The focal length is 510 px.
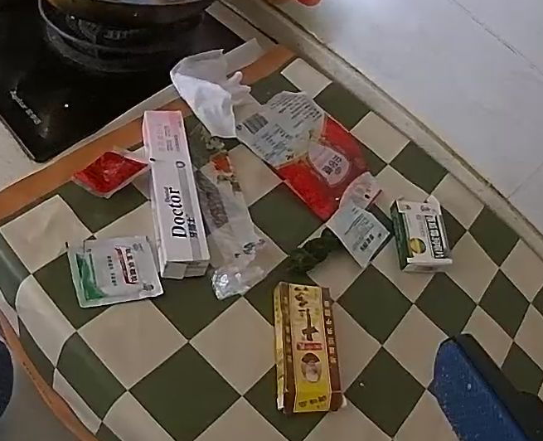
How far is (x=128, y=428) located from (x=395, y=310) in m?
0.332

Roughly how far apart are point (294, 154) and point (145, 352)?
330 millimetres

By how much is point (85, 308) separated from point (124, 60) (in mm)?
355

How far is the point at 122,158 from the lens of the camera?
56.9 centimetres

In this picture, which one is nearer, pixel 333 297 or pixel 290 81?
pixel 333 297

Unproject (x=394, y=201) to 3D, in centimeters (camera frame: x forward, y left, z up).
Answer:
(66.4, -16.6, 2.4)

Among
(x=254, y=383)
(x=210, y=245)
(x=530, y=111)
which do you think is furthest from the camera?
(x=530, y=111)

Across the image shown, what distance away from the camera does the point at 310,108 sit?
28.57 inches

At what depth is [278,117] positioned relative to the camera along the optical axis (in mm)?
690

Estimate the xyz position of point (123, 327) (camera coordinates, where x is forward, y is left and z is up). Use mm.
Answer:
(470, 143, -107)

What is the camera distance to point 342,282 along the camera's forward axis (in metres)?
0.586

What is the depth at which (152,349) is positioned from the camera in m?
0.469

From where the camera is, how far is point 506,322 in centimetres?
63.7

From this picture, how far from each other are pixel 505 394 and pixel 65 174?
0.537 meters

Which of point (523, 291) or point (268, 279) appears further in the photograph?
point (523, 291)

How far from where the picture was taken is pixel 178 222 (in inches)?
20.46

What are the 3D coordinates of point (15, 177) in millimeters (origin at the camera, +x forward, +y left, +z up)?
(513, 288, 46)

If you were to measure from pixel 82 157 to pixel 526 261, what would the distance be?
0.643 meters

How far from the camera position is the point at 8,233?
476mm

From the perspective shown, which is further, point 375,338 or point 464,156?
point 464,156

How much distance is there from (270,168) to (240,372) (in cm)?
27.2

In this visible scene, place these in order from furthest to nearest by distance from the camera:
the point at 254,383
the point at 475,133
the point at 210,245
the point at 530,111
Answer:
the point at 475,133 > the point at 530,111 > the point at 210,245 > the point at 254,383

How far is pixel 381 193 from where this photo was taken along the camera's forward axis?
684 millimetres
